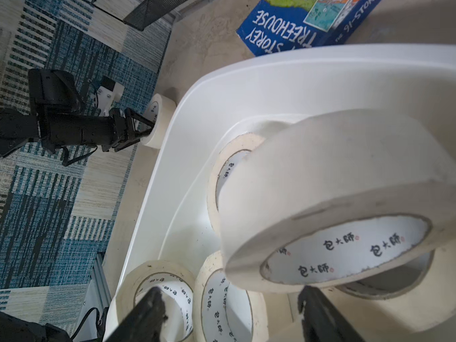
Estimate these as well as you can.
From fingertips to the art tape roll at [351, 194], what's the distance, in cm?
Around 6.2cm to the art tape roll at [351, 194].
